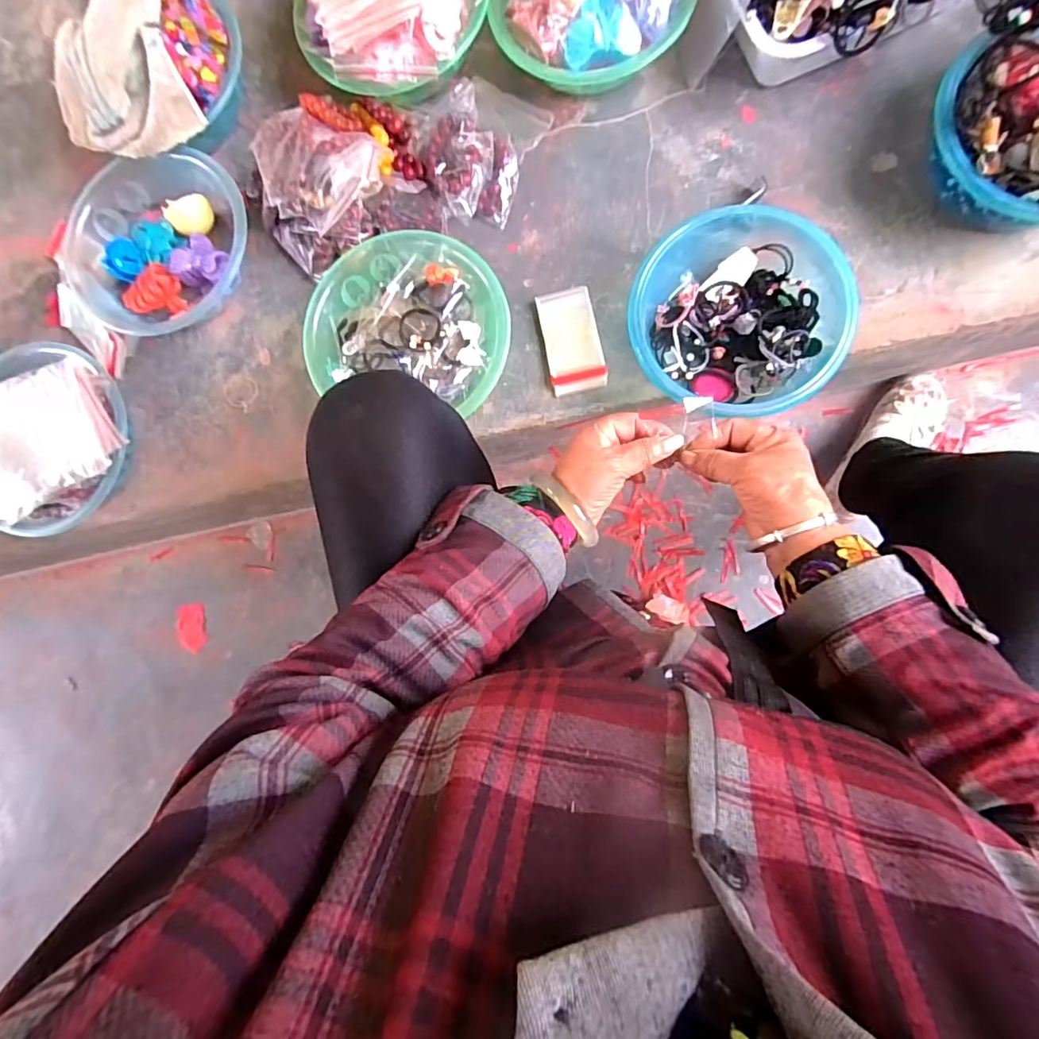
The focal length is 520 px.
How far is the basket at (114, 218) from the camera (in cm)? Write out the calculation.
Edges: (156, 155), (155, 337)
Actual size ≈ 23.7 cm
Apparent size = √((156 - 155)² + (337 - 155)²) = 182 px
Distance from the camera = focal length · actual size / apparent size = 520 · 23.7 / 182 = 67.7 cm
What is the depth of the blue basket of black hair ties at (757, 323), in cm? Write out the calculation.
Edges: (626, 310), (860, 310)
Actual size ≈ 26.3 cm
Apparent size = 860 - 626 = 234 px
Distance from the camera = focal length · actual size / apparent size = 520 · 26.3 / 234 = 58.4 cm
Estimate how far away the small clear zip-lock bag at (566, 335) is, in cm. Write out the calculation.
Edges: (558, 292), (582, 392)
Actual size ≈ 12.6 cm
Apparent size = √((582 - 558)² + (392 - 292)²) = 103 px
Distance from the camera = focal length · actual size / apparent size = 520 · 12.6 / 103 = 63.6 cm
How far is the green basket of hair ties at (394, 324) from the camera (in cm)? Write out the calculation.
Edges: (303, 324), (510, 324)
Actual size ≈ 25.1 cm
Apparent size = 510 - 303 = 207 px
Distance from the camera = focal length · actual size / apparent size = 520 · 25.1 / 207 = 63.1 cm
